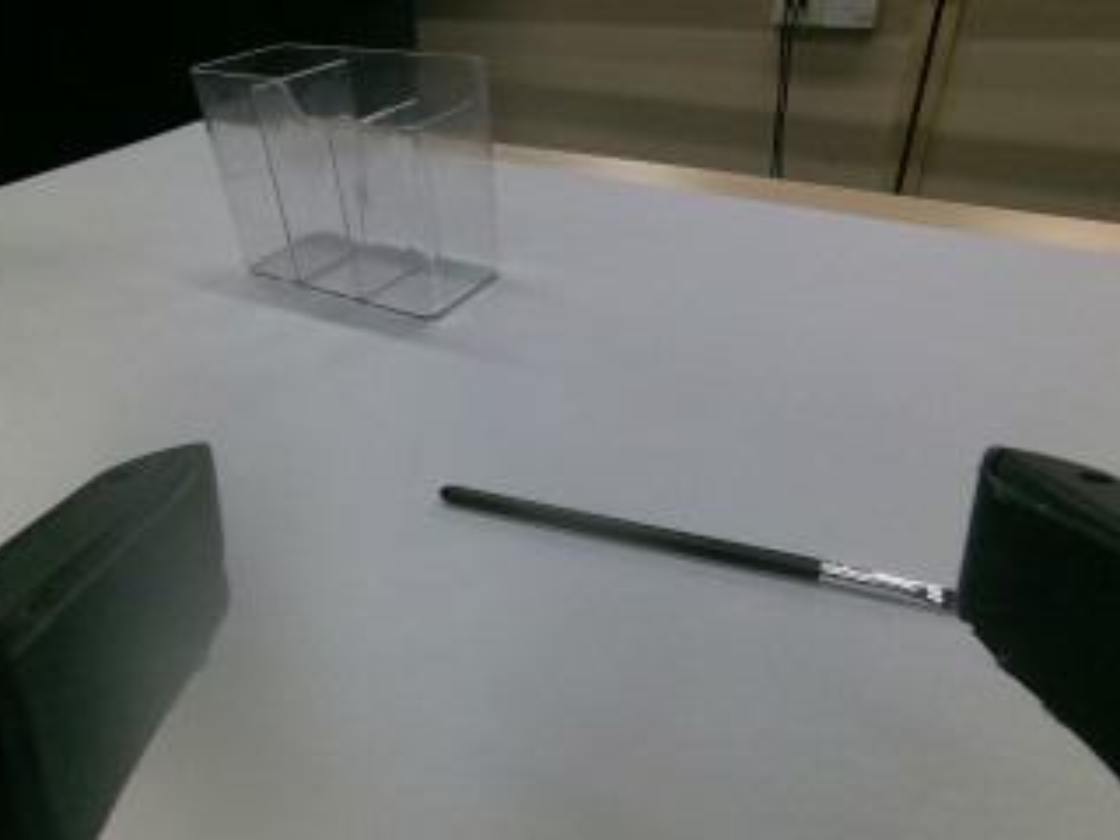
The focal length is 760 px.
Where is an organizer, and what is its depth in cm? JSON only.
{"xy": [348, 131], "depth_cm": 30.4}
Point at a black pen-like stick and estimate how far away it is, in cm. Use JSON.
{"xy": [698, 547], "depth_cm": 22.0}
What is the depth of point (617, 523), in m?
0.229
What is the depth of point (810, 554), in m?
0.216
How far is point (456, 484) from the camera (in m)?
0.246
